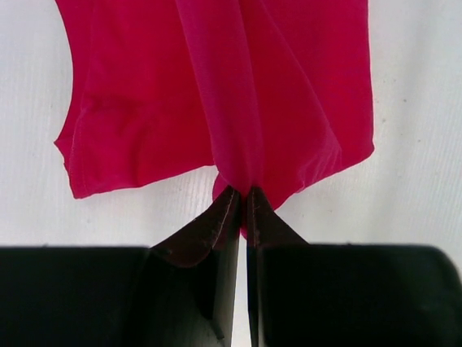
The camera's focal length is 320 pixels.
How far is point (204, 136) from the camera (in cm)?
25.8
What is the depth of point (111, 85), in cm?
25.0
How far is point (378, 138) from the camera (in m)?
0.285
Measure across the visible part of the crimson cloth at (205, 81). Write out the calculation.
Actual size ≈ 24.1 cm
Opposite edges: (73, 81), (370, 81)
Apparent size = 370 - 73 = 297 px
